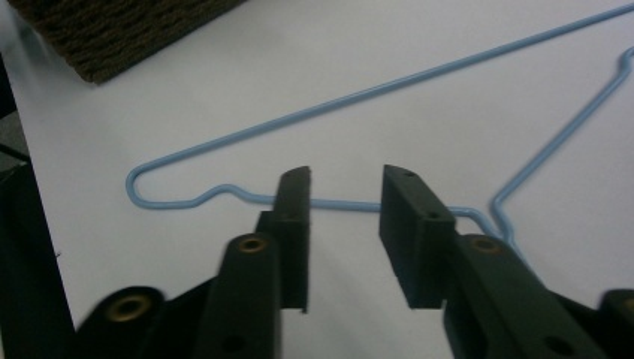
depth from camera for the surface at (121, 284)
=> about 18.2 centimetres
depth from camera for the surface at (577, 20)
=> about 22.6 centimetres
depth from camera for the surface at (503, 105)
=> about 20.1 centimetres
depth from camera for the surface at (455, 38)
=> about 23.5 centimetres
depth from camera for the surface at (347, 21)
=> about 26.2 centimetres
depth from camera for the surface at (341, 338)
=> about 15.2 centimetres
